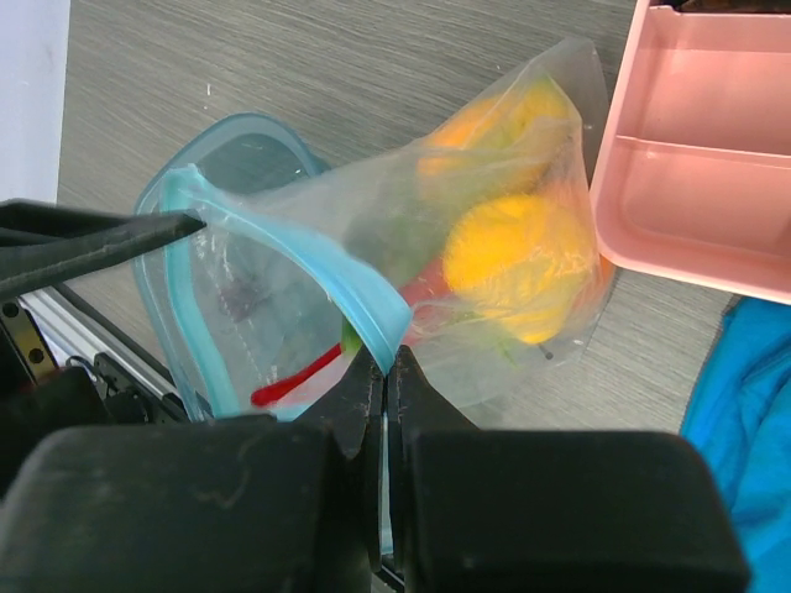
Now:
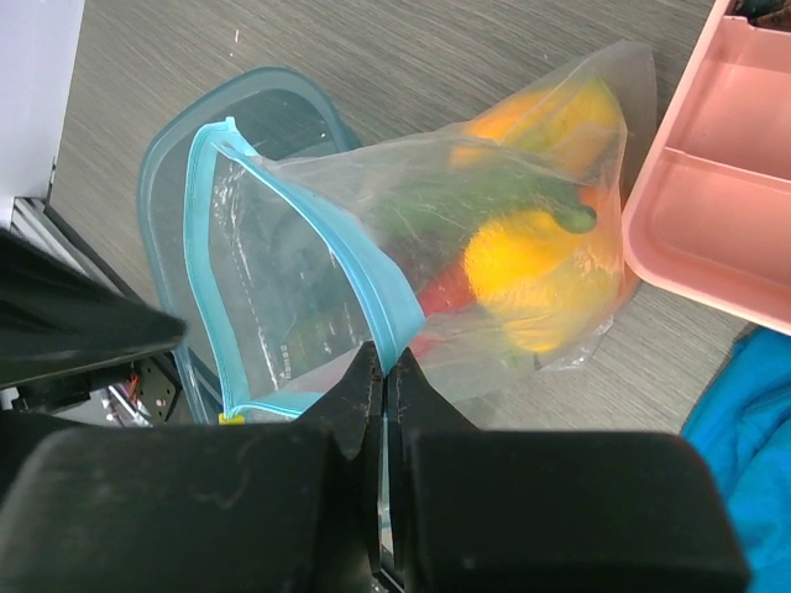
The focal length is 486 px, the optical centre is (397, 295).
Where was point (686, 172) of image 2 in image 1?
[648, 157]
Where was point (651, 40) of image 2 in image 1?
[595, 38]
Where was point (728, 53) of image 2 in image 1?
[667, 40]
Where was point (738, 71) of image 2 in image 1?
[680, 55]
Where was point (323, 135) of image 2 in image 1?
[298, 170]
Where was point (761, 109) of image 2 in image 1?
[708, 87]
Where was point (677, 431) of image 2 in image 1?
[682, 413]
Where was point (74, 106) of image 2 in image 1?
[65, 176]
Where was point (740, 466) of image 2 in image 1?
[749, 438]
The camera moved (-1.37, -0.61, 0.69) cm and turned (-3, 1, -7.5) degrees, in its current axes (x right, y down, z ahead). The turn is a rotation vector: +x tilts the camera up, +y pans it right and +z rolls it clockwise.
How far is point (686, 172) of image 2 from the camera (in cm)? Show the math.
Match in image 1: (648, 157)
Lens distortion: small
Corrected for the turn = (648, 157) rotated by (3, -1, 7.5) degrees = (658, 164)
Shift in x = 658 - 686 = -28 px
Pixels from centre = 658 - 397 = 261 px
Depth = (focal length × move right - pixels from centre × move ahead) / shift = (486 × (-1.37) - 261 × 0.69) / (-28) = (-665.82 - 180.09) / (-28) = -845.91 / (-28) = 30.2 cm
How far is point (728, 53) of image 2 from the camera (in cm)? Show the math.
Match in image 1: (667, 40)
Lens distortion: small
Corrected for the turn = (667, 40) rotated by (3, -1, 7.5) degrees = (696, 48)
Shift in x = 696 - 728 = -32 px
Pixels from centre = 696 - 397 = 299 px
Depth = (focal length × move right - pixels from centre × move ahead) / shift = (486 × (-1.37) - 299 × 0.69) / (-32) = (-665.82 - 206.31) / (-32) = -872.13 / (-32) = 27.3 cm
